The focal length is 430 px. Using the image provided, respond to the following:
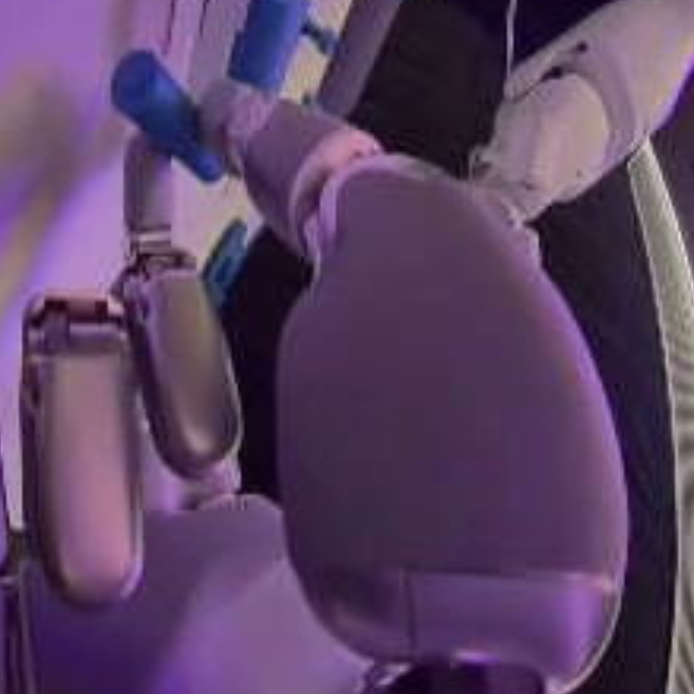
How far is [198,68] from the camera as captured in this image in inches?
5.19

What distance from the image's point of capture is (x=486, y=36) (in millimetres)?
2120

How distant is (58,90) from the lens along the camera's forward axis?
3.32 inches

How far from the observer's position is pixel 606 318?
1.788 m

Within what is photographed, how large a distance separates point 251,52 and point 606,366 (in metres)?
1.920

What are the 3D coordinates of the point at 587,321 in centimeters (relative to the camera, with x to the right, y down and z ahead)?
(102.1, -5.0, 170.4)

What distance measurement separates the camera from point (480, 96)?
1837 millimetres

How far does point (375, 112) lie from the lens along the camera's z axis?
4.787 feet

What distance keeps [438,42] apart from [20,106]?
2166mm

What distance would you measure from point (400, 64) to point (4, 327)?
1.824 metres

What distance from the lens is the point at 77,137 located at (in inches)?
4.05

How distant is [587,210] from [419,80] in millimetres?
1055

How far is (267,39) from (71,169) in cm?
7.8

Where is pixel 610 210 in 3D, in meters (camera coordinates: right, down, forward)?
(1.497, -0.530, 2.159)

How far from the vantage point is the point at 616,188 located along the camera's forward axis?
7.556 feet

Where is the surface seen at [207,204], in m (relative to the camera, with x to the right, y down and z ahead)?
(-0.090, -0.074, 0.260)

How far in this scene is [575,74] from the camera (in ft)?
1.136
